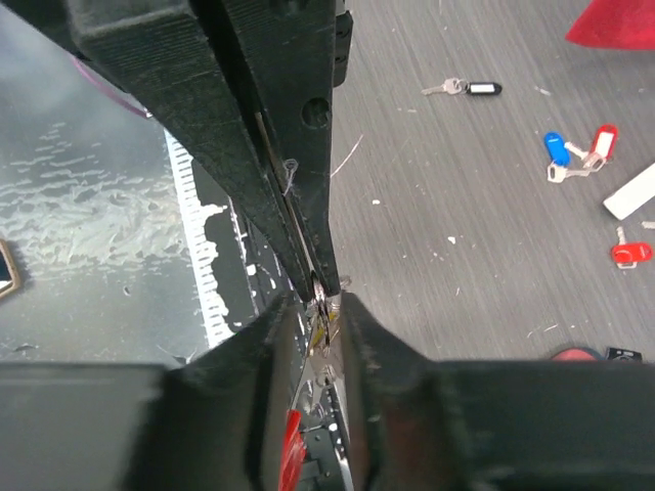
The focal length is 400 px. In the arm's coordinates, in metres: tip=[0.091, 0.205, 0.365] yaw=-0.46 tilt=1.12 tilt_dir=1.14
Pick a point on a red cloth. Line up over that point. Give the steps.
Red cloth: pixel (615, 25)
Where the gripper would land: (340, 336)
Gap right in the image: about 0.272 m
Gap up in the image: about 0.282 m
Image right, in the arm's axes = (cos(yaw), sin(yaw)) = (cos(-0.46), sin(-0.46)) = (0.896, -0.444)
Image up, in the arm's axes = (-sin(yaw), cos(yaw)) = (0.444, 0.896)
Move = gap right * image right + gap up * image up = 0.272 * (0.896, -0.444) + 0.282 * (0.444, 0.896) = (0.369, 0.132) m
Target = tip + move = (0.091, 0.205) + (0.369, 0.132) = (0.460, 0.337) m
Length of the move = sqrt(0.369^2 + 0.132^2) = 0.392 m
Lined up before moving (within 0.02 m)? 0.392 >= 0.02, so no
